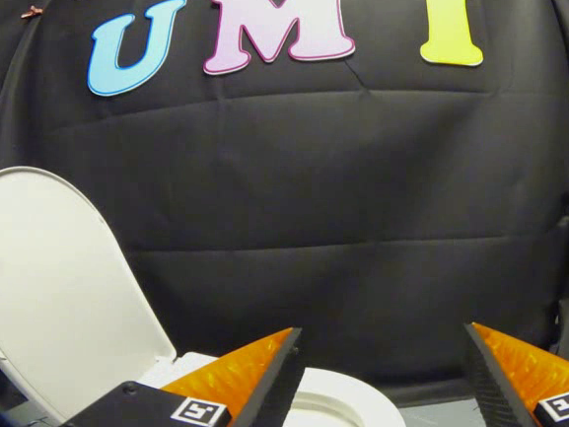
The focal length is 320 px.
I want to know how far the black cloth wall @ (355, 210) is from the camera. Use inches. 28.2 in.
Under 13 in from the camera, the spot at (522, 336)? No.
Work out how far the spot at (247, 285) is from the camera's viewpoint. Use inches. 32.1 in.
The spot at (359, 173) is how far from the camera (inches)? 27.3 in.
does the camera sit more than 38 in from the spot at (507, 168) No.
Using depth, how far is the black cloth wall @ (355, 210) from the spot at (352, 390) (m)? 0.448 m.
